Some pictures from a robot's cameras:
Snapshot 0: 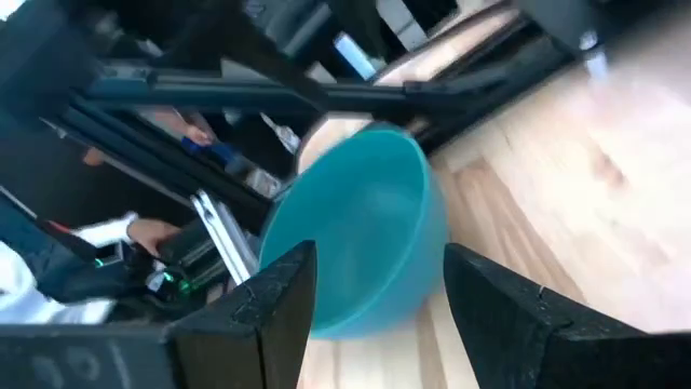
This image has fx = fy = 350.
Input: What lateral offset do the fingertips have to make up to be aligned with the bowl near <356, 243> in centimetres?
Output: Left 0.7 cm
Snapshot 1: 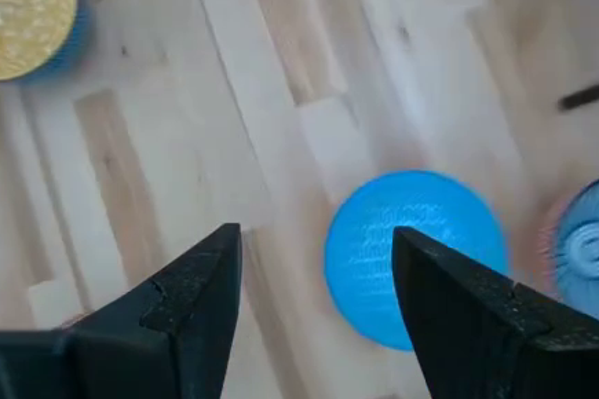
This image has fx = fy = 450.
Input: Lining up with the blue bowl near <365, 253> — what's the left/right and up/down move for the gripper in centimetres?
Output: Right 4.5 cm, then down 9.9 cm
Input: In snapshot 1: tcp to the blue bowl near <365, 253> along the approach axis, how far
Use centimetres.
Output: About 15.8 cm
